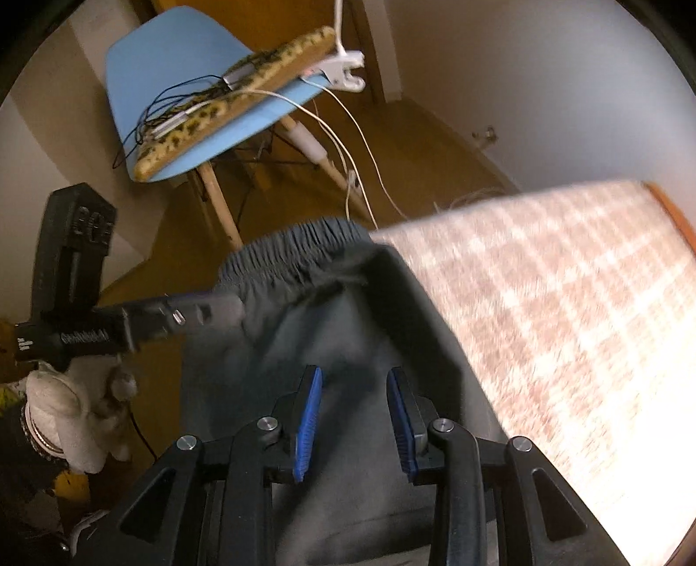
the spot at (289, 204) depth - 873 mm.
3D dist the checked cloth at (567, 327) to the spot at (461, 242) - 93 mm.
camera range to the spot at (485, 258) - 163 mm.
the spot at (323, 451) z-depth - 120 mm.
the checked cloth at (567, 327) distance to camera - 123 mm.
the spot at (461, 242) depth from viewpoint - 176 mm.
